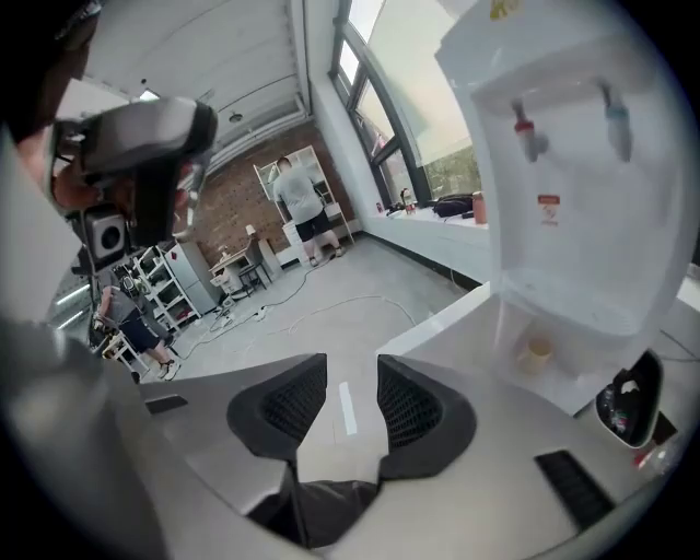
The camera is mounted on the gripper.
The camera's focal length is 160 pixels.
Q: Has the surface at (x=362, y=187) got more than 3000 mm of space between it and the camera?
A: no
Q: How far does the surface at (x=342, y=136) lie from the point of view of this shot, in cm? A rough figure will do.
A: 186 cm
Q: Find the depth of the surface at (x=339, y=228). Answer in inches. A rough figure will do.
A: 123 in
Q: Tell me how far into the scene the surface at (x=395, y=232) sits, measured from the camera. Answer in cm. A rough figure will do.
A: 160 cm
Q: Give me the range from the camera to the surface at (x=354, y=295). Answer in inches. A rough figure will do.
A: 53 in
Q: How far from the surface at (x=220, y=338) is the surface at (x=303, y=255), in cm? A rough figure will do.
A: 177 cm
